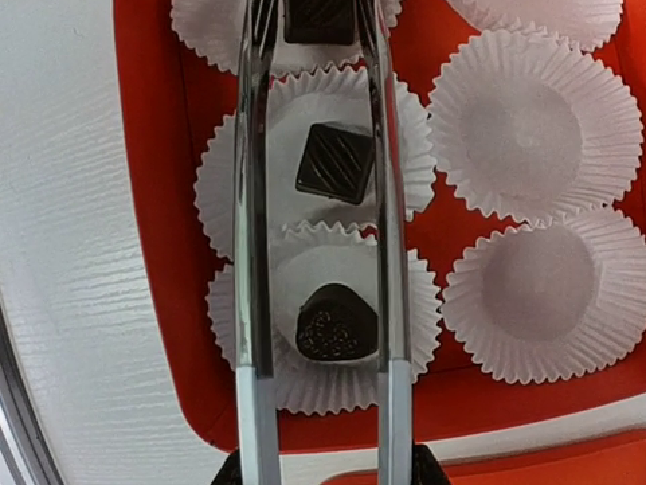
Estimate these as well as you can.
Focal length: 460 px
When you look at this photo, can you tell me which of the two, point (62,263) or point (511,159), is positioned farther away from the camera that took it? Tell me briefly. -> My answer is point (62,263).
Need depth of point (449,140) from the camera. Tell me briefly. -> 6.0in from the camera.
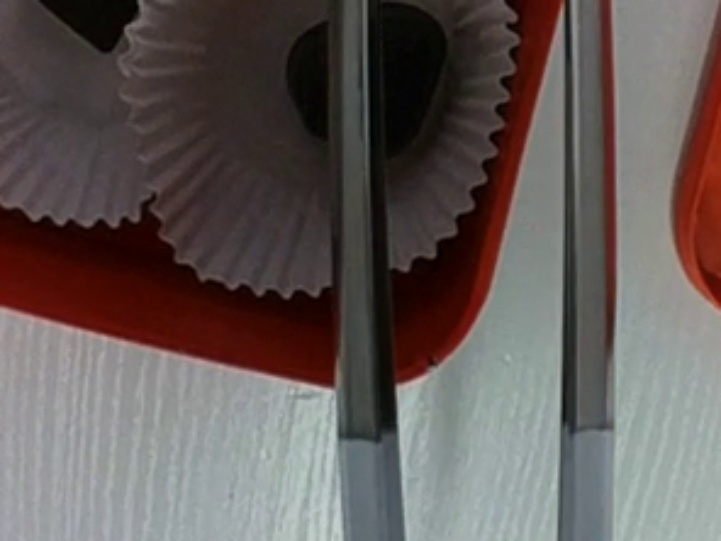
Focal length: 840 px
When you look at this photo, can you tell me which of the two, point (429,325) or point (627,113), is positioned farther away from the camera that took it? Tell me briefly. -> My answer is point (627,113).
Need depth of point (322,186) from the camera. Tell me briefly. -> 6.5in from the camera.
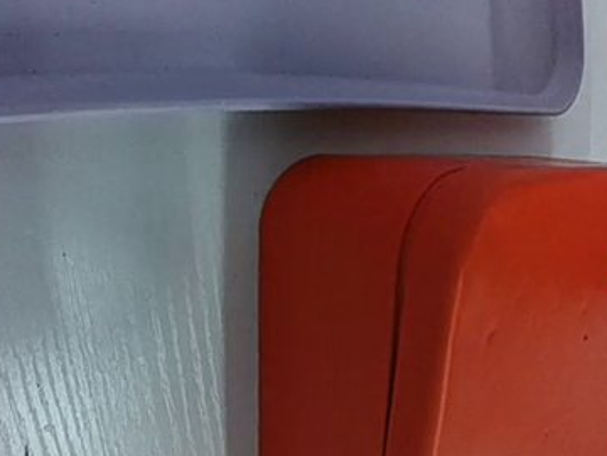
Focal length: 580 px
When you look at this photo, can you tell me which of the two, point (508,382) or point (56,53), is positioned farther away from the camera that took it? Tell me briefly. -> My answer is point (508,382).
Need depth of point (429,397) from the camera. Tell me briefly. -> 4.9in from the camera.
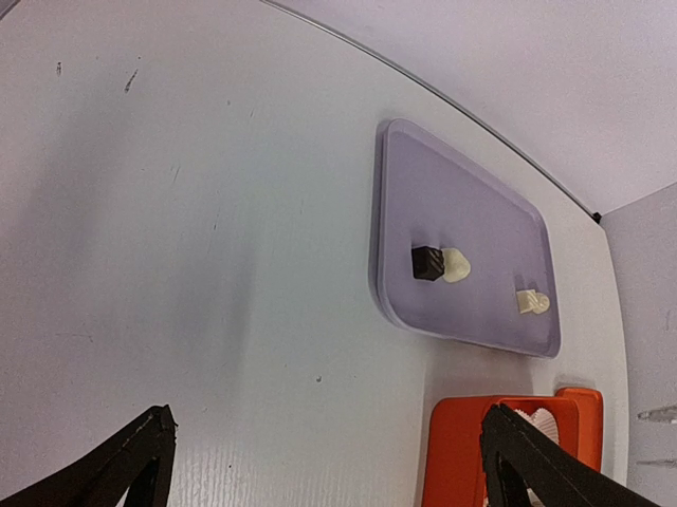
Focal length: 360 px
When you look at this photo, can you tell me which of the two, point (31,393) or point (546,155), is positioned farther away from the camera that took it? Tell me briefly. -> My answer is point (546,155).
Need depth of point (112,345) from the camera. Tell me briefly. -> 6.8in from the camera.
